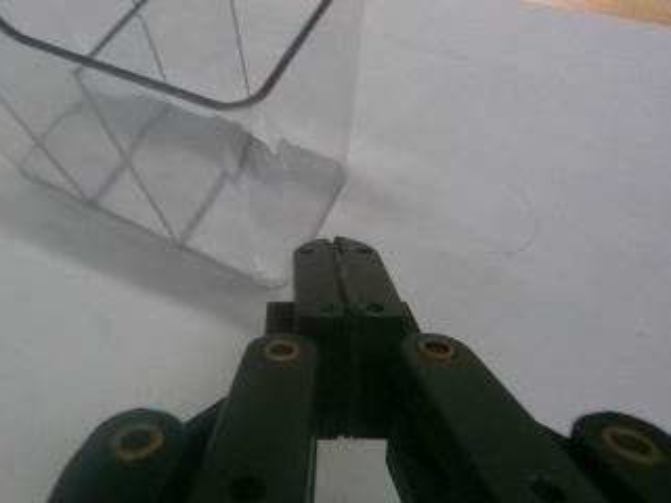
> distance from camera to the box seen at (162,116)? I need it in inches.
approximately 3.5 in
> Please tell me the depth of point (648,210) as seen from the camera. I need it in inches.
approximately 6.9 in
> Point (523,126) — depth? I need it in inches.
approximately 7.6 in
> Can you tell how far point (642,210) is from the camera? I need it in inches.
approximately 6.9 in
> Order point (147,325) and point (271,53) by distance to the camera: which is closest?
point (147,325)
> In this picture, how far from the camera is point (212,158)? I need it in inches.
approximately 3.8 in
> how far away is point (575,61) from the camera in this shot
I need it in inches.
approximately 8.3 in
